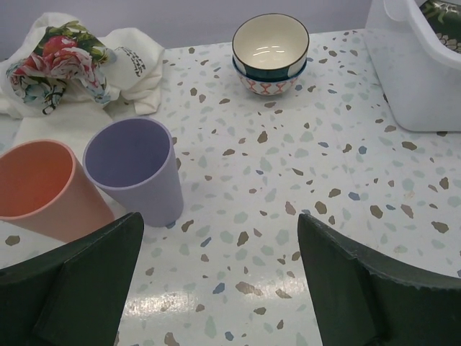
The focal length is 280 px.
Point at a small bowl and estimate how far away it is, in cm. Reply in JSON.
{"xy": [271, 42], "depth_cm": 45.1}
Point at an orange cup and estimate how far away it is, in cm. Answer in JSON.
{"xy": [45, 163], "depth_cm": 29.8}
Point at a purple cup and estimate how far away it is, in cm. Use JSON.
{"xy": [128, 158], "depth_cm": 32.3}
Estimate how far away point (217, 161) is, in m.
0.411
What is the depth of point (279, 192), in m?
0.381
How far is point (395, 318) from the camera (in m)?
0.062
